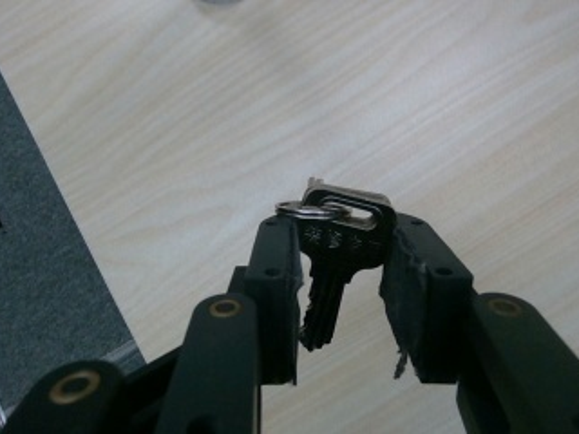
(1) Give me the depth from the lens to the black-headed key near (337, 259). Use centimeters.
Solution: 10.6 cm
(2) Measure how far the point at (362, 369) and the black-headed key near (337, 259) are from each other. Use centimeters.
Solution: 12.1 cm
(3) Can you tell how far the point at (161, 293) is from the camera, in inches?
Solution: 8.8 in
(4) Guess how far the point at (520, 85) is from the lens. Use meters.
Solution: 0.212 m
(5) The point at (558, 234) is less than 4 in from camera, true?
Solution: No
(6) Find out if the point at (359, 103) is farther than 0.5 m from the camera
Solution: No
